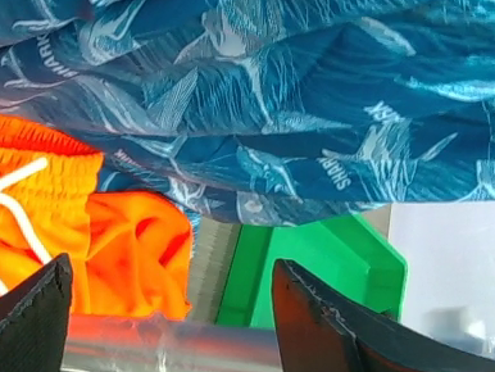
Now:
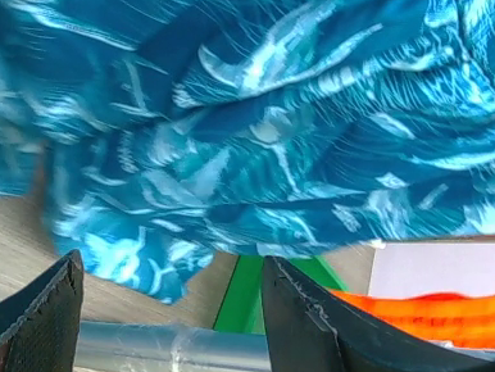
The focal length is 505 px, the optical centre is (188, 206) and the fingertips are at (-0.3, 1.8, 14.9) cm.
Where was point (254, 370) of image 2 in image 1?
out of view
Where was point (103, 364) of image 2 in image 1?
[88, 365]
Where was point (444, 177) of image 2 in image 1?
[451, 116]
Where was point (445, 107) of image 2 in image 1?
[454, 7]
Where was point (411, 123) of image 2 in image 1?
[412, 35]
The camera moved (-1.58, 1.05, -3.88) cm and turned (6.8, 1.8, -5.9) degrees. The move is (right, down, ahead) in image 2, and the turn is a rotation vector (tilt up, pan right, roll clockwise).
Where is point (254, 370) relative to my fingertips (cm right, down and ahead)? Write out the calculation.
Match in image 1: out of view, so can't triangulate
Depth by eye ≈ 18.5 cm
Right of the camera = (x - centre x) × depth / focal length = (254 - 188) × 18.5 / 505 = 2.4 cm
Down from the camera = (y - centre y) × depth / focal length = (370 - 206) × 18.5 / 505 = 6.0 cm
Offset = (right, down, depth) - fingertips = (2.4, 6.0, 18.5) - (-0.3, 1.8, 14.9) = (2.7, 4.2, 3.6) cm
Between the fingers? no
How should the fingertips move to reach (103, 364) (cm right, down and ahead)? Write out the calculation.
Match in image 1: (88, 365)
Lens distortion: small
Corrected for the turn = (88, 365) rotated by (-6.8, -1.8, 5.9) degrees = (47, 422)
Disparity in y = 422 - 364 = 58 px
Pixels from centre = 422 - 206 = 216 px
Depth = (focal length × move down - pixels from centre × move ahead) / disparity = (505 × 1.05 - 216 × (-3.88)) / 58 = (530.25 - (-838.08)) / 58 = 1368.33 / 58 = 23.6 cm
Right of the camera = (x - centre x) × depth / focal length = (103 - 188) × 23.6 / 505 = -4.0 cm
Down from the camera = (y - centre y) × depth / focal length = (364 - 206) × 23.6 / 505 = 7.4 cm
Offset = (right, down, depth) - fingertips = (-4.0, 7.4, 23.6) - (-0.3, 1.8, 14.9) = (-3.7, 5.6, 8.7) cm
Between the fingers? no
